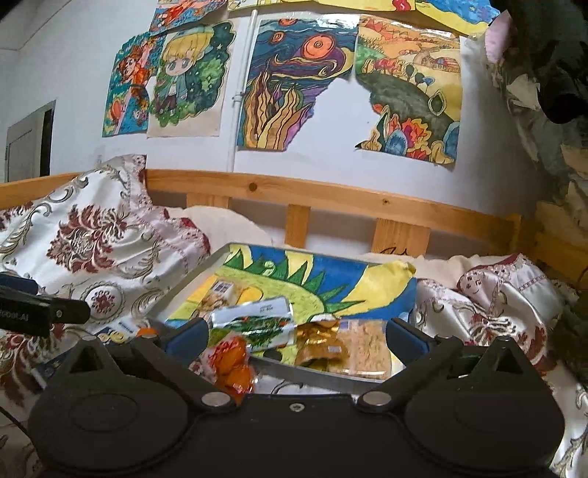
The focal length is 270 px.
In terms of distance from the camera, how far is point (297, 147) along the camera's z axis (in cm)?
60.8

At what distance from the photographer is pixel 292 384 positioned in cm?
28.0

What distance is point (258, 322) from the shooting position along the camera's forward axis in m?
0.326

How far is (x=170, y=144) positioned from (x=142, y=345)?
0.752 meters

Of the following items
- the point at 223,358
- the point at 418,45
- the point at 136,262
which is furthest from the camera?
the point at 418,45

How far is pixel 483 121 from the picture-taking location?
48.1 centimetres

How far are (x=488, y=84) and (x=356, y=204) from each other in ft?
1.552

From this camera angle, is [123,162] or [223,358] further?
[123,162]

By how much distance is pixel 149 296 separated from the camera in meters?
0.415

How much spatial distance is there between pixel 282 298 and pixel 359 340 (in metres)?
0.111

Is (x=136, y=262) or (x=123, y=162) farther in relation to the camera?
(x=123, y=162)

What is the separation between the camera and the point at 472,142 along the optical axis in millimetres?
506

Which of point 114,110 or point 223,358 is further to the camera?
point 114,110

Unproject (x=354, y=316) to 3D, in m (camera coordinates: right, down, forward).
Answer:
(0.085, 0.092, 0.393)

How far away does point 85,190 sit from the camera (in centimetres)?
44.8

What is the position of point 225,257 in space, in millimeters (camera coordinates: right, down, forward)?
(-142, 7, 532)

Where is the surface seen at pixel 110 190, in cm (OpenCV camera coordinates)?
(-40.0, -13.6, 48.1)

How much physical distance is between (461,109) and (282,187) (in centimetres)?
46.3

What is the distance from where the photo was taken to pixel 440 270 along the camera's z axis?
1.513ft

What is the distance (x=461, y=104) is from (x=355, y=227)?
39.8 cm

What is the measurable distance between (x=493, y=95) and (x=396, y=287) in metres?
0.538

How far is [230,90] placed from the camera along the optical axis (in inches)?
23.51

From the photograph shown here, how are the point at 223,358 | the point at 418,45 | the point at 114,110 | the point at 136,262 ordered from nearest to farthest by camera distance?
the point at 223,358 → the point at 136,262 → the point at 418,45 → the point at 114,110
